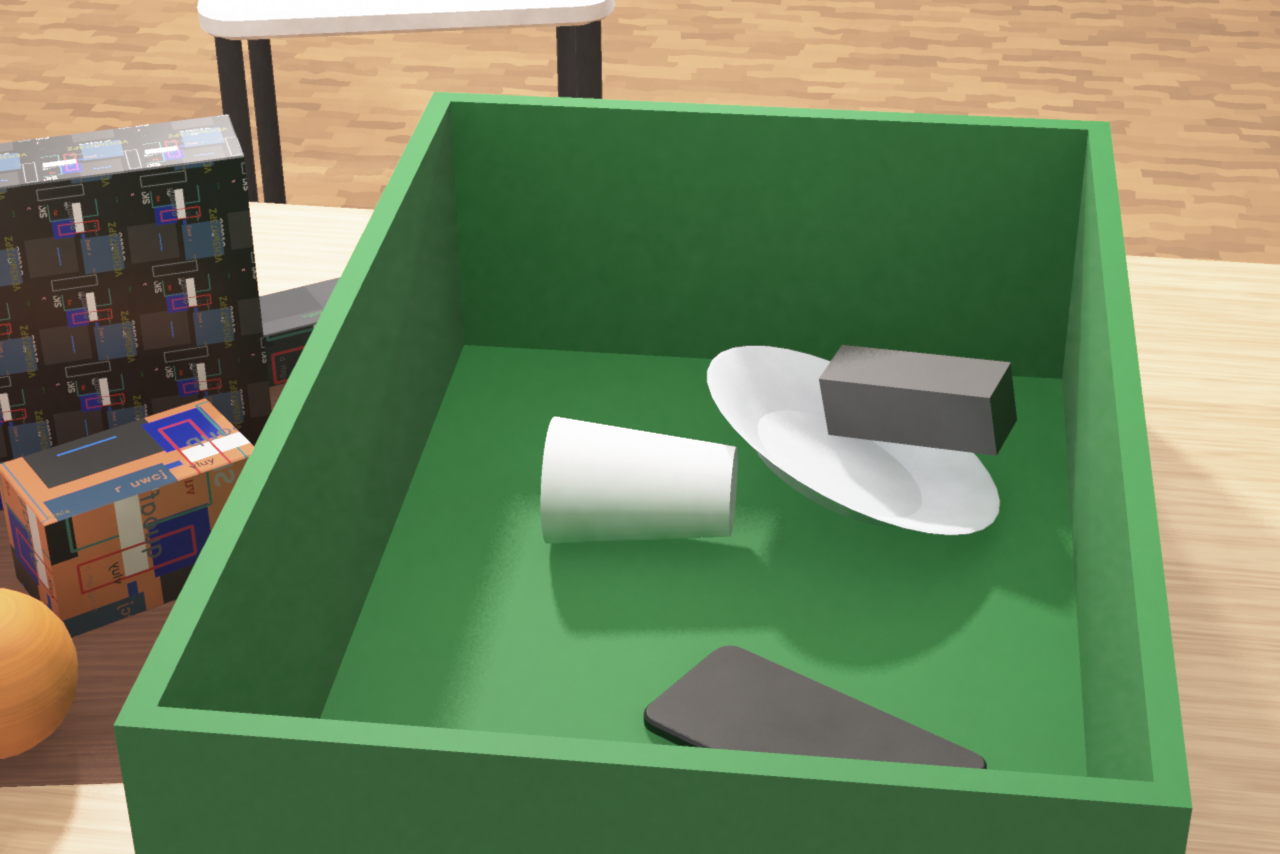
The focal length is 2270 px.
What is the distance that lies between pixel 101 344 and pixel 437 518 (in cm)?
20.9

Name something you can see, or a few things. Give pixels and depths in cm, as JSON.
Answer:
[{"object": "box", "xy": [120, 512], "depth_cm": 116.7}, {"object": "cup", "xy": [633, 485], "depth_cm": 120.6}]

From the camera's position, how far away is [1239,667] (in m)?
1.157

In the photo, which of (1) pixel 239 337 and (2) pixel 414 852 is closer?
(2) pixel 414 852

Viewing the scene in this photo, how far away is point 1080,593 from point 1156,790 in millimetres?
361

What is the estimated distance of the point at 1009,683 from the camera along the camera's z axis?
1.142m

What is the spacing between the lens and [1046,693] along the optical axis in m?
1.135

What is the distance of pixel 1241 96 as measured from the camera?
329.3 cm

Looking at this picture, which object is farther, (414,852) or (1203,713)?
(1203,713)

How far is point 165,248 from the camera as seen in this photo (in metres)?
1.234

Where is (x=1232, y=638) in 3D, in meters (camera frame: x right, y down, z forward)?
(0.307, 0.110, 1.178)

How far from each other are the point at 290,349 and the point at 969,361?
1.377 feet

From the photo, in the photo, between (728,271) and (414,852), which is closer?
(414,852)

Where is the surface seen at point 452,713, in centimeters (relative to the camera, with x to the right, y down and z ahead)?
(-9.3, 14.2, 112.5)

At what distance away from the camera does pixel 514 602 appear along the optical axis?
1.204 metres

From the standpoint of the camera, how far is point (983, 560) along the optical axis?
4.047 ft

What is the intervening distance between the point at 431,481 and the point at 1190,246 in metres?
1.807

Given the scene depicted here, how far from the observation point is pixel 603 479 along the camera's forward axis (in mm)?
1206
